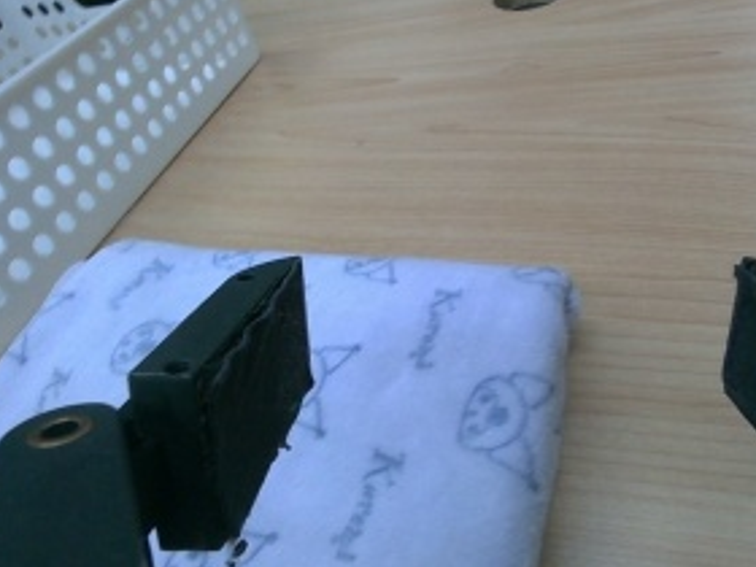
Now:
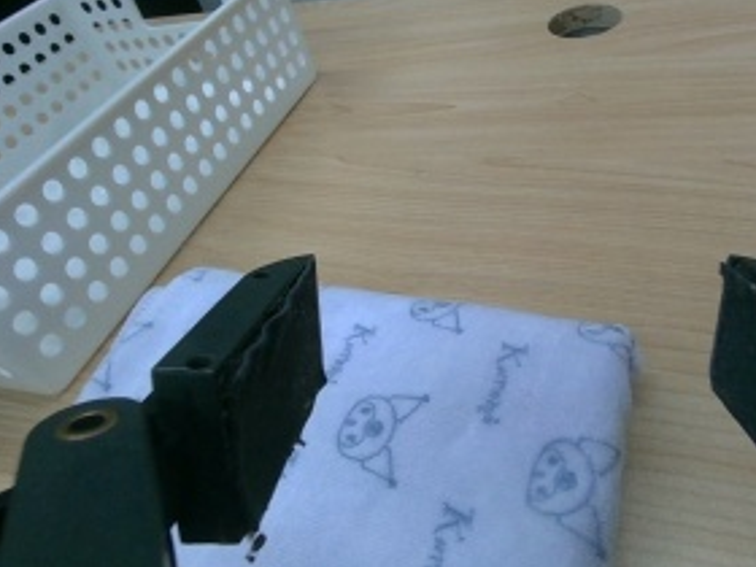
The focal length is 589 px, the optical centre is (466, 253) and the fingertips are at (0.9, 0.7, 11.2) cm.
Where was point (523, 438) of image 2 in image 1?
[456, 379]
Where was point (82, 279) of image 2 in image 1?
[1, 256]
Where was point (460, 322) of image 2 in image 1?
[394, 273]
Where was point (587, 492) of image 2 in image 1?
[518, 426]
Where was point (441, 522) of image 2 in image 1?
[371, 468]
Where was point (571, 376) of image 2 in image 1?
[504, 315]
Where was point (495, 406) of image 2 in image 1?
[428, 350]
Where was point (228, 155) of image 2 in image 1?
[164, 133]
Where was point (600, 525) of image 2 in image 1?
[533, 457]
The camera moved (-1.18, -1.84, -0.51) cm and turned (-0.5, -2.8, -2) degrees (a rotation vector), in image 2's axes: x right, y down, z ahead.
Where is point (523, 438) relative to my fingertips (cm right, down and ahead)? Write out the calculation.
Match in image 1: (456, 379)
Lens distortion: small
Without the rotation = (456, 379) rotated by (0.5, 2.8, 2) degrees = (480, 374)
Disparity in y = 374 − 438 = -64 px
Pixels from centre = 374 − 253 = 121 px
Depth = (focal length × move down − pixels from centre × move ahead) ÷ disparity = (589 × (-1.84) − 121 × (-0.51)) ÷ (-64) = (-1083.76 − (-61.71)) ÷ (-64) = -1022.05 ÷ (-64) = 16.0 cm
Right of the camera = (x − centre x) × depth ÷ focal length = (523 − 466) × 16.0 ÷ 589 = 1.5 cm
Down from the camera = (y − centre y) × depth ÷ focal length = (438 − 253) × 16.0 ÷ 589 = 5.0 cm
Offset = (right, down, depth) − fingertips = (1.5, 5.0, 16.0) − (0.9, 0.7, 11.2) = (0.6, 4.3, 4.8) cm
Between the fingers? no
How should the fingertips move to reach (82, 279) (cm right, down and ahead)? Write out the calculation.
Match in image 1: (1, 256)
Lens distortion: small
Without the rotation = (1, 256) rotated by (0.5, 2.8, 2) degrees = (46, 236)
Disparity in y = 236 − 279 = -43 px
Pixels from centre = 236 − 253 = -17 px
Depth = (focal length × move down − pixels from centre × move ahead) ÷ disparity = (589 × (-1.84) − (-17) × (-0.51)) ÷ (-43) = (-1083.76 − 8.67) ÷ (-43) = -1092.43 ÷ (-43) = 25.4 cm
Right of the camera = (x − centre x) × depth ÷ focal length = (82 − 466) × 25.4 ÷ 589 = -16.6 cm
Down from the camera = (y − centre y) × depth ÷ focal length = (279 − 253) × 25.4 ÷ 589 = 1.1 cm
Offset = (right, down, depth) − fingertips = (-16.6, 1.1, 25.4) − (0.9, 0.7, 11.2) = (-17.5, 0.4, 14.2) cm
Between the fingers? no
